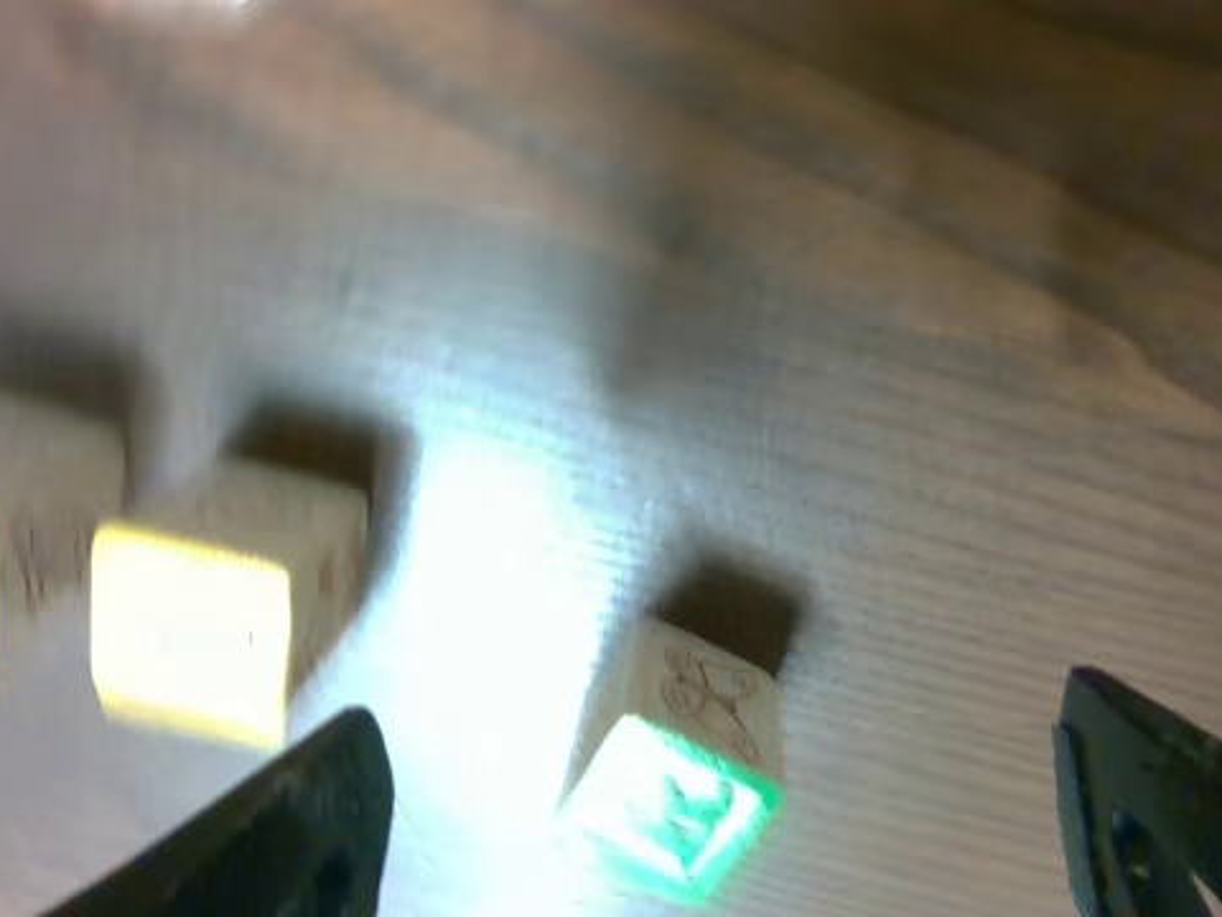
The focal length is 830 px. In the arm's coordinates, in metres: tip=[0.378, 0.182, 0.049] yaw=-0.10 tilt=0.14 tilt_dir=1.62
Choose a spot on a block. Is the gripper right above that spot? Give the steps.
Block: pixel (673, 801)
Where the gripper would land: (704, 553)
Error right in the picture: about -0.004 m
Error up in the picture: about -0.030 m
Picture right, in the arm's axes = (cos(yaw), sin(yaw)) = (cos(-0.10), sin(-0.10)) = (0.995, -0.100)
Picture up, in the arm's axes = (-sin(yaw), cos(yaw)) = (0.100, 0.995)
Move = error right * picture right + error up * picture up = -0.004 * (0.995, -0.100) + (-0.030) * (0.100, 0.995) = (-0.007, -0.029) m
Goal = tip + move = (0.378, 0.182) + (-0.007, -0.029) = (0.371, 0.153) m
Length of the move = sqrt((-0.007)^2 + (-0.029)^2) = 0.030 m
Lined up (within 0.02 m)? 0.030 >= 0.02, so no
